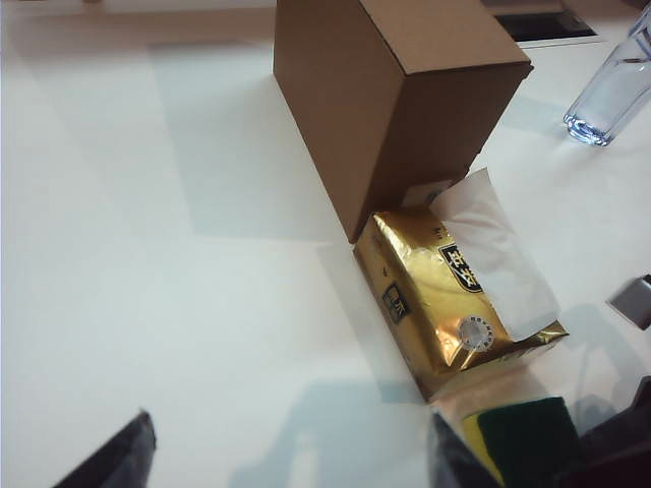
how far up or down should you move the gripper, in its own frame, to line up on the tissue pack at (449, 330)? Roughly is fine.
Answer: Go 12 cm down.
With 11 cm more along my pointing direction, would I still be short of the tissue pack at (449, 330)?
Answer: yes
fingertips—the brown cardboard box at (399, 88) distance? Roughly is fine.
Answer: Looks like 22 cm.
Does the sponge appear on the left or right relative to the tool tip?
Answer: Looks like right.
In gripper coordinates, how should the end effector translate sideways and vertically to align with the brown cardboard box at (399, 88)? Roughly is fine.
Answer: Shift 5 cm right and 3 cm up.
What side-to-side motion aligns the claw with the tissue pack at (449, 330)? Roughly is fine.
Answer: Maybe 8 cm right.
